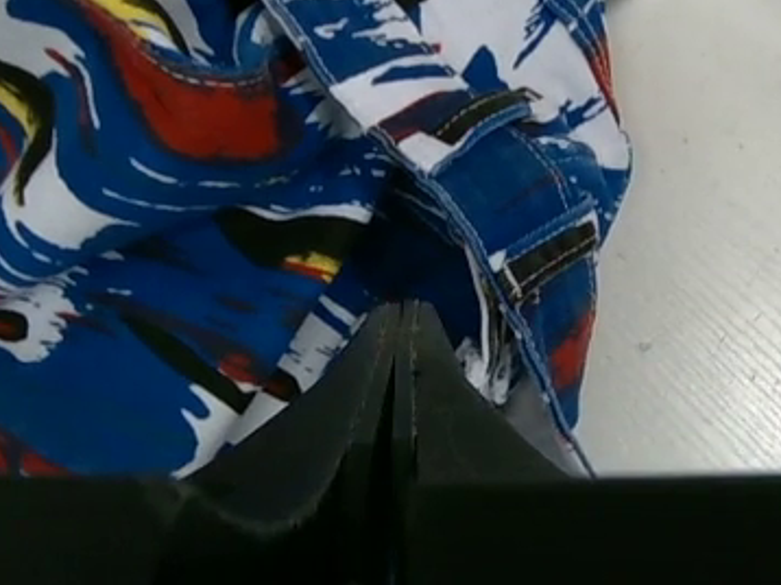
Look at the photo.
Give me the side offset to the printed cloth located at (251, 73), measured from the fingertips. Report lengths in inches. Tell me briefly.
1.7 inches to the left.

What forward distance along the gripper's pointing direction separates the fingertips from the printed cloth (inches)? Tell me briefly.
3.7 inches along the approach axis.

